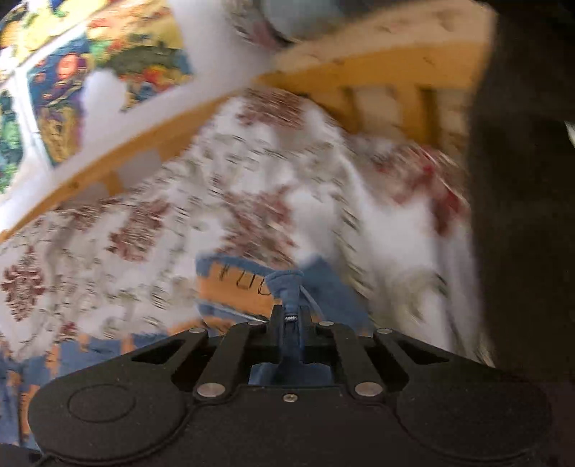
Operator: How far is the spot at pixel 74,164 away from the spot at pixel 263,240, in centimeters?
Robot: 73.4 cm
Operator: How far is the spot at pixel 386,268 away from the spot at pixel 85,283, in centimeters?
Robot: 50.6 cm
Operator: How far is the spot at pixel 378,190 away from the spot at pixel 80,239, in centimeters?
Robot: 66.5 cm
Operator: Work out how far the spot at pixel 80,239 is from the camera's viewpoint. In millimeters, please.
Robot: 510 mm
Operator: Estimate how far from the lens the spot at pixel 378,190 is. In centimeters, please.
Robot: 18.7 cm
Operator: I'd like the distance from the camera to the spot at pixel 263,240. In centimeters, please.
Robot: 31.1 cm
